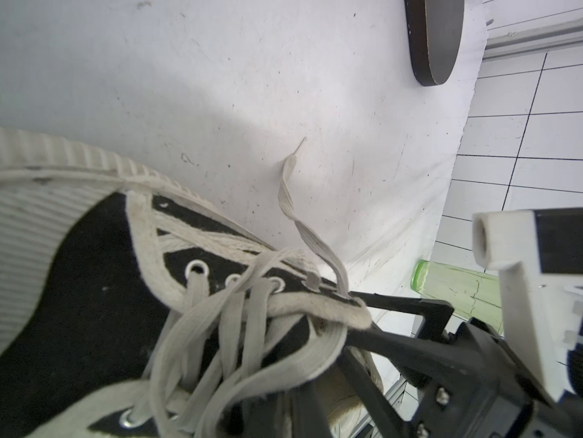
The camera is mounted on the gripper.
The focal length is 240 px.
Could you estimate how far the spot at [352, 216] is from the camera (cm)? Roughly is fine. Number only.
26
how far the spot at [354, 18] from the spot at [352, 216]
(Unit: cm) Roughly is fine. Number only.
16
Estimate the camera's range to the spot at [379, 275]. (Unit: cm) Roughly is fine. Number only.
35
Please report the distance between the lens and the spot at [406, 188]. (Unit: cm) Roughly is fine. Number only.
36
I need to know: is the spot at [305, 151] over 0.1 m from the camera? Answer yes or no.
yes
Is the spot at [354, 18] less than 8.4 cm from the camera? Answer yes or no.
no
